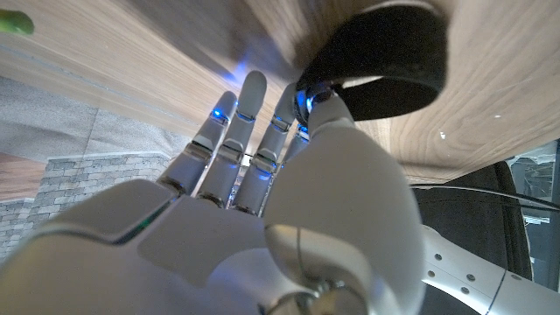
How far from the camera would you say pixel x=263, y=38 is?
Roughly 4 inches.
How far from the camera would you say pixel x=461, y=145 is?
Roughly 8 inches.
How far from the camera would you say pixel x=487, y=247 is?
Roughly 49 inches.
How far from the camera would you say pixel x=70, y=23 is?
Roughly 5 inches.
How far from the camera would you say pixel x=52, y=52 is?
Roughly 7 inches.
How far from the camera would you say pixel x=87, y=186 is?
Roughly 20 inches.
